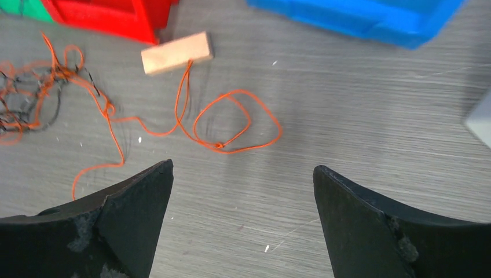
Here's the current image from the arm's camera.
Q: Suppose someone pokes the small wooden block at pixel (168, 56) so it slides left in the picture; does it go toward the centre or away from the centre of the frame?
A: away from the centre
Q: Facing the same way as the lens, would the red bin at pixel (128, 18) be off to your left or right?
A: left
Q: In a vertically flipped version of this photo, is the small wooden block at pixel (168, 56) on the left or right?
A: left
